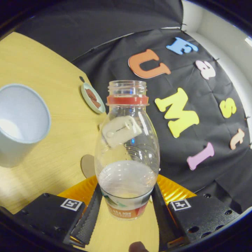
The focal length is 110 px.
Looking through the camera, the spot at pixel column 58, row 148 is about 23.5 centimetres away.
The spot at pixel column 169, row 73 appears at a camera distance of 82.7 centimetres.
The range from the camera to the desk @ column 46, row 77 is 35.5 centimetres.
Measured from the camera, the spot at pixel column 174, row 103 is 82.0 centimetres away.
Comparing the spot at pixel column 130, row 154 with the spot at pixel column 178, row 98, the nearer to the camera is the spot at pixel column 130, row 154.
